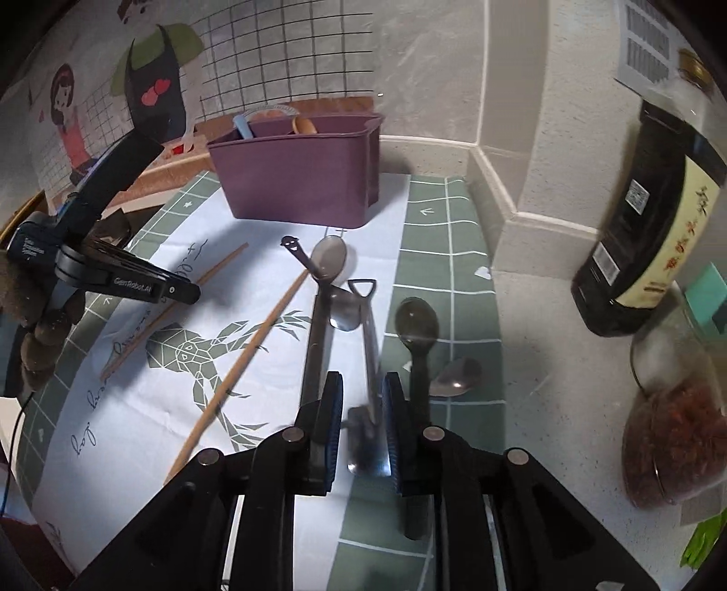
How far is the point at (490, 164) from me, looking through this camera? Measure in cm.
27.3
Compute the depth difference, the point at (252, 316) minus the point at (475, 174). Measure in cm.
-8.6
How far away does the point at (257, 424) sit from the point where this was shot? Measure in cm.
15.7
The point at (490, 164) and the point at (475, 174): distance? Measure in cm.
2.9
